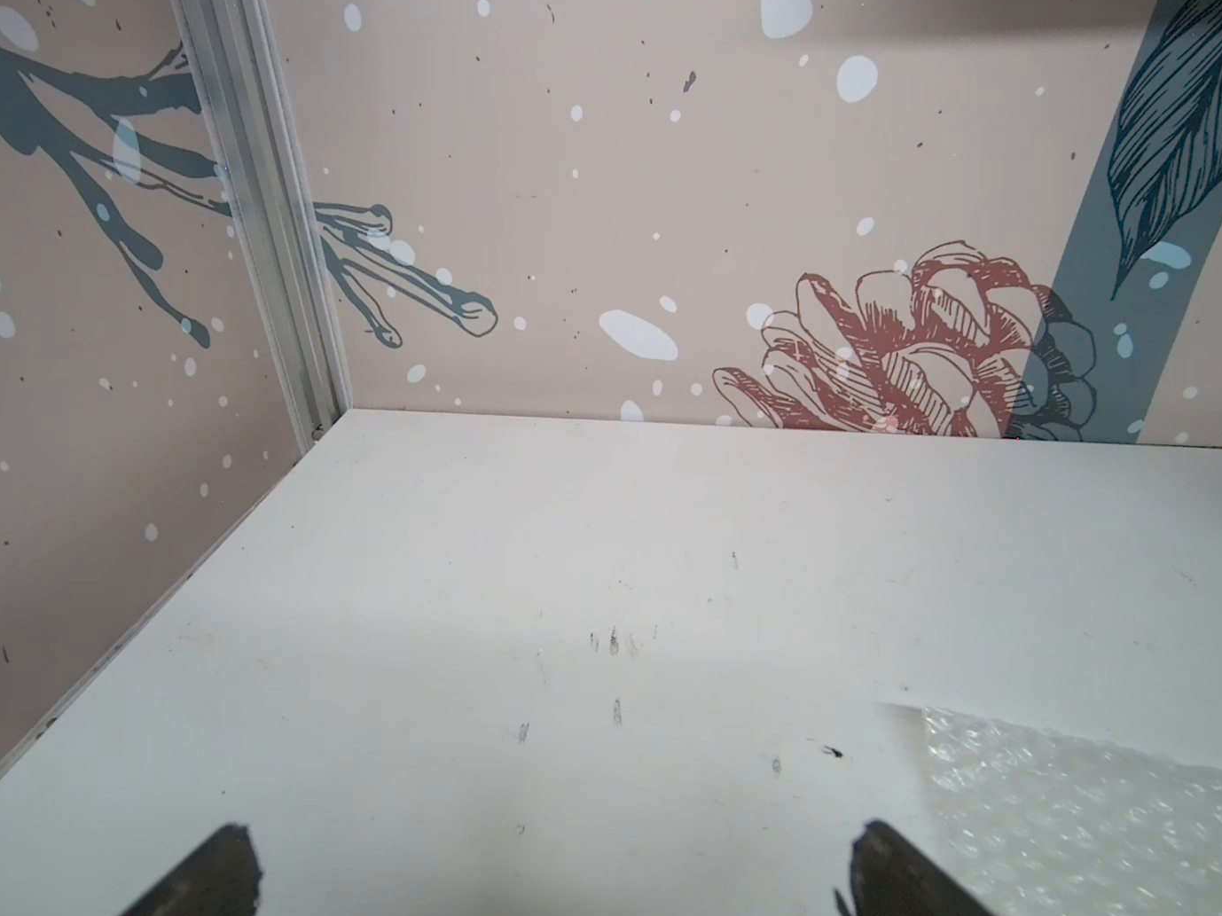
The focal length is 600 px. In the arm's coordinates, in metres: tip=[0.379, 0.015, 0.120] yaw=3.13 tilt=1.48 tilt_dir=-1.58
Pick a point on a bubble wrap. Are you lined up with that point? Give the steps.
Bubble wrap: at (1204, 889)
Going straight down, the gripper lands: below the picture
Error right in the picture ≈ 0.203 m
Error up in the picture ≈ 0.044 m
Picture right, in the arm's axes = (cos(yaw), sin(yaw)) = (cos(3.13), sin(3.13)) = (-1.000, 0.012)
Picture up, in the arm's axes = (-sin(yaw), cos(yaw)) = (-0.012, -1.000)
Move = error right × picture right + error up × picture up = 0.203 × (-1.000, 0.012) + 0.044 × (-0.012, -1.000) = (-0.204, -0.042) m
Target = tip + move = (0.379, 0.015) + (-0.204, -0.042) = (0.175, -0.027) m
Distance to move = √((-0.204)² + (-0.042)²) = 0.208 m
Lined up (within 0.02 m)? 0.208 ≥ 0.02, so no
